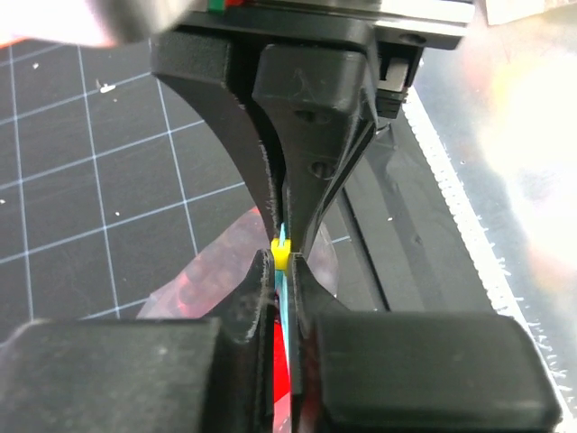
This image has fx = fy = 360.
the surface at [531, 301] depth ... 36.9 centimeters
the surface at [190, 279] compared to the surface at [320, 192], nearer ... the surface at [320, 192]
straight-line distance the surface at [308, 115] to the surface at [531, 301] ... 39.7 centimeters
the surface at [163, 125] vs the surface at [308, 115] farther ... the surface at [163, 125]
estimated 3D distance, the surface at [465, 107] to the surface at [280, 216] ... 39.4 centimeters
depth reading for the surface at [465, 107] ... 43.7 centimeters
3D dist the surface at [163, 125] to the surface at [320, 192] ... 41.7 centimeters
